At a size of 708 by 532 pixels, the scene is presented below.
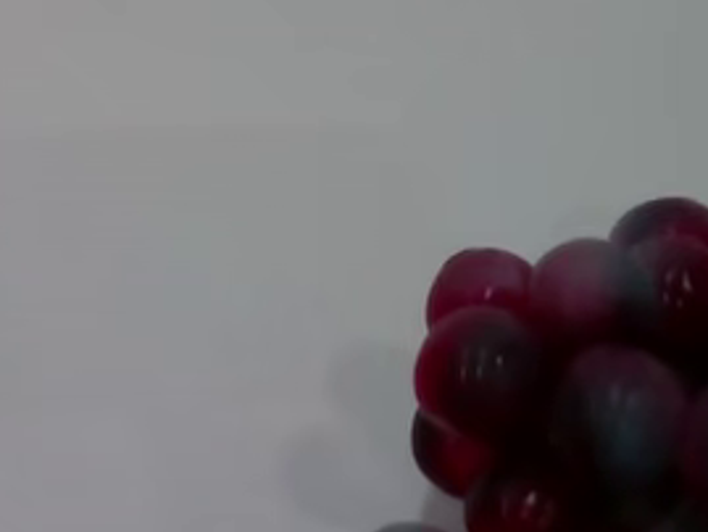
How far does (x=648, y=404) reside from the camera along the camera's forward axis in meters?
0.202

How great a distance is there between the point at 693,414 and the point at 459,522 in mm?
56

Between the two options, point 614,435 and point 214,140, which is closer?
point 614,435

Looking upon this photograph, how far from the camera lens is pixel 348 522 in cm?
24.6

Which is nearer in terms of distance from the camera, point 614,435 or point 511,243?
point 614,435

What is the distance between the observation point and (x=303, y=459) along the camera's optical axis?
0.253m

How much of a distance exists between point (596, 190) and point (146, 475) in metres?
0.096

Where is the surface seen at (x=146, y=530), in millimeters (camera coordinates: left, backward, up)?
(32, -246, -41)

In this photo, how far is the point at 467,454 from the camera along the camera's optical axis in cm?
22.5

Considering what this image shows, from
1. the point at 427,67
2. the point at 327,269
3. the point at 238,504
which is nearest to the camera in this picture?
the point at 238,504

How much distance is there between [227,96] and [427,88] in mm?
38

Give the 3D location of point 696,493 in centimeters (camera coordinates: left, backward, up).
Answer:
(-4.1, -19.8, -2.7)

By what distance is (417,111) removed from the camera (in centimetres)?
30.3

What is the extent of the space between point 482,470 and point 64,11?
0.499ft

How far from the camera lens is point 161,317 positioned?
27.3cm

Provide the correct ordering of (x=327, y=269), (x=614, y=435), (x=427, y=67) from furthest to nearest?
(x=427, y=67) → (x=327, y=269) → (x=614, y=435)

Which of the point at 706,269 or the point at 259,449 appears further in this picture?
the point at 259,449

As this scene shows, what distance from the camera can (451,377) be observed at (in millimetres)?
211

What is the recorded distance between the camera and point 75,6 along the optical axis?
0.326 metres

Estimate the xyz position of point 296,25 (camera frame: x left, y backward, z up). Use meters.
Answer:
(0.012, -0.320, 0.048)

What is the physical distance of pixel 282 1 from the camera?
12.74 inches

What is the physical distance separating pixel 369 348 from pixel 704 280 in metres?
0.067
